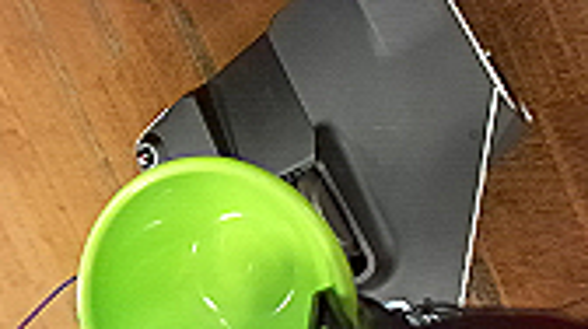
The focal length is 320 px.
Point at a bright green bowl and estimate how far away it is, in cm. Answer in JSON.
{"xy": [211, 253], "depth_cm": 15.9}
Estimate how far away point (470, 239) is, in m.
0.379
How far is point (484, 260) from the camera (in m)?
0.687
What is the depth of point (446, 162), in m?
0.384
